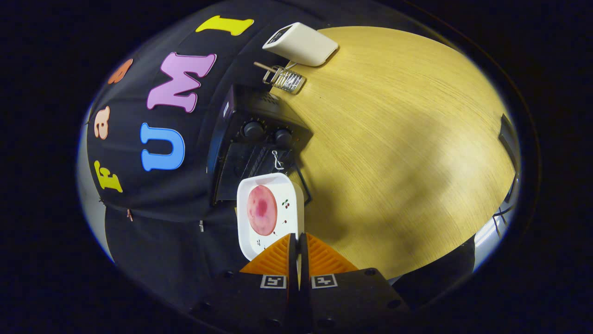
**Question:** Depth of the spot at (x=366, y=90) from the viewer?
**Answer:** Roughly 0.243 m from the viewpoint.

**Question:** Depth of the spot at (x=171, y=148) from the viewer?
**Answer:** Roughly 0.632 m from the viewpoint.

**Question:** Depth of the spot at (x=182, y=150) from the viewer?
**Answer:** Roughly 0.681 m from the viewpoint.

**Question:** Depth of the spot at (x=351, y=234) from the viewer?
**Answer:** Roughly 0.255 m from the viewpoint.

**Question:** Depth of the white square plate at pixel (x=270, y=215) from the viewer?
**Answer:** Roughly 0.187 m from the viewpoint.

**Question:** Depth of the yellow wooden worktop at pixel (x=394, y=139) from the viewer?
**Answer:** Roughly 0.208 m from the viewpoint.

